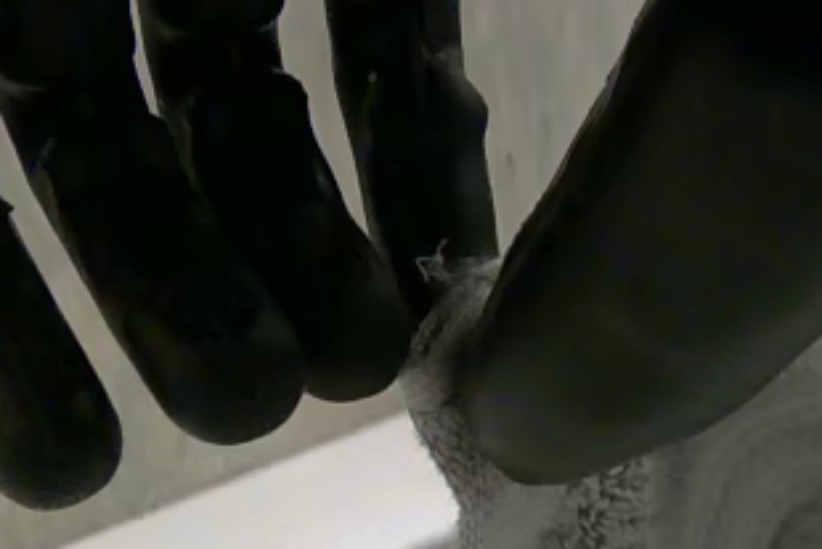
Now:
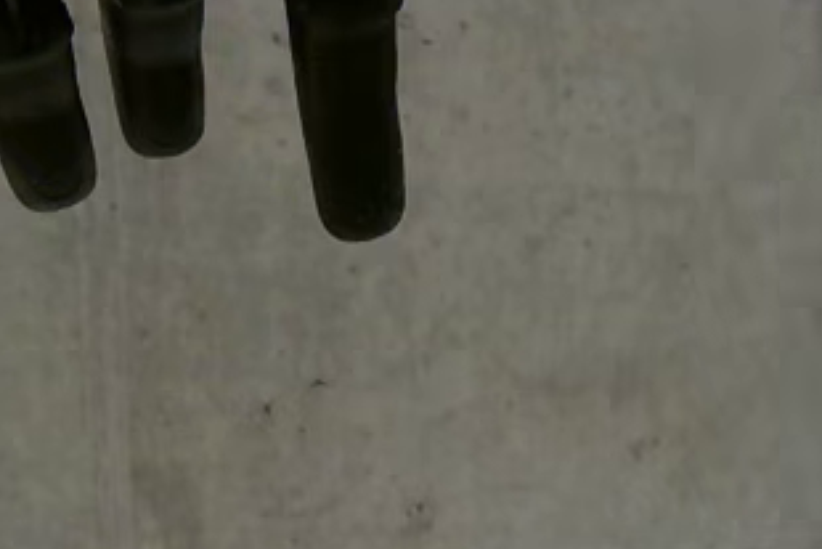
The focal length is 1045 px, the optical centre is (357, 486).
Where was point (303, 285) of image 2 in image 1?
[518, 41]
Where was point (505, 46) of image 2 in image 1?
out of view
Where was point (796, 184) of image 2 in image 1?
out of view
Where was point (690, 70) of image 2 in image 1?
out of view
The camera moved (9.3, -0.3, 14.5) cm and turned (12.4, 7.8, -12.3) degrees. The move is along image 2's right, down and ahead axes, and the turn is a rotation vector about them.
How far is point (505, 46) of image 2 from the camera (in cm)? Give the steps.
In image 1: out of view, so can't triangulate
Estimated depth ≈ 71.4 cm
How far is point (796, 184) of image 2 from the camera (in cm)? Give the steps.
In image 1: out of view, so can't triangulate
Estimated depth ≈ 86.4 cm
